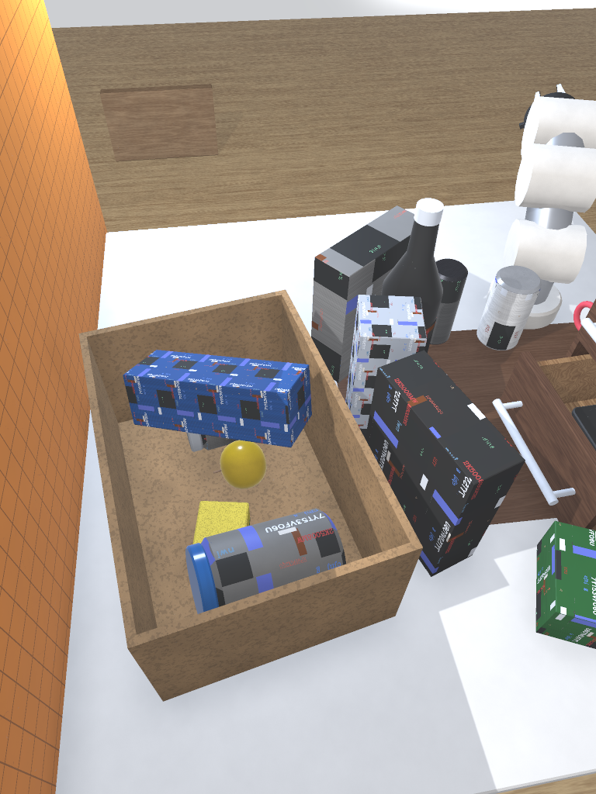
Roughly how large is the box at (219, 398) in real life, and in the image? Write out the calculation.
Actual span ≈ 21.0 cm
Endpoints: (126, 389), (310, 407)
Apparent span = √((310 − 126)² + (407 − 389)²) = 185 px
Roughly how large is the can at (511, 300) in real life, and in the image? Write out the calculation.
Actual span ≈ 13.1 cm
Endpoints: (494, 349), (523, 267)
Apparent span = √((523 − 494)² + (349 − 267)²) = 87 px
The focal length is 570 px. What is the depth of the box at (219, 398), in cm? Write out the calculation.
Depth = focal length × actual span ÷ apparent span = 570 × 21.0 ÷ 185 = 64.7 cm
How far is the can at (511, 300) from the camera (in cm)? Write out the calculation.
Depth = focal length × actual span ÷ apparent span = 570 × 13.1 ÷ 87 = 85.8 cm
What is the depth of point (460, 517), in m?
0.561
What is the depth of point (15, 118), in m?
0.637
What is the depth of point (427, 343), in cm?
76.1
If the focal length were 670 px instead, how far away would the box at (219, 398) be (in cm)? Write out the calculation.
Depth = focal length × actual span ÷ apparent span = 670 × 21.0 ÷ 185 = 76.1 cm
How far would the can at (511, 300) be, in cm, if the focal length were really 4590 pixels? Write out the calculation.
Depth = focal length × actual span ÷ apparent span = 4590 × 13.1 ÷ 87 = 691.1 cm
